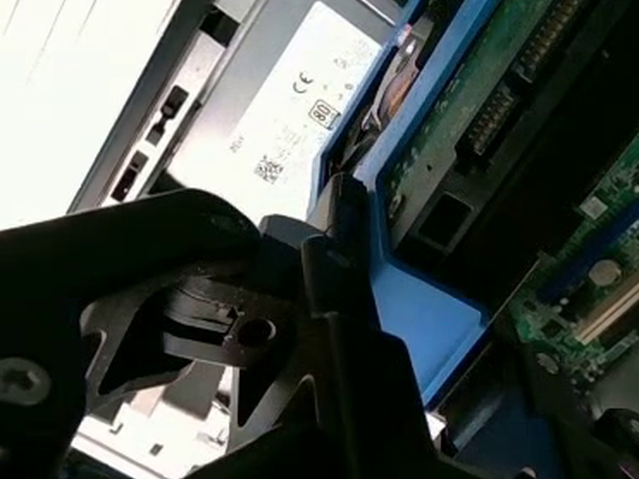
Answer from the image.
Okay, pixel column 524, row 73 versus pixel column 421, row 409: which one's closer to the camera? pixel column 421, row 409
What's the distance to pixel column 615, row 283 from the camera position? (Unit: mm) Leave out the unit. 450
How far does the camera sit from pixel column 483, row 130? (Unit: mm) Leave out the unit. 124
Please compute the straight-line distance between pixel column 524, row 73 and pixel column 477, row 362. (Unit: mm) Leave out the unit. 56
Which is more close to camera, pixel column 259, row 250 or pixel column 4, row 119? pixel column 259, row 250
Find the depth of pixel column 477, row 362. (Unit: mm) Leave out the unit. 134
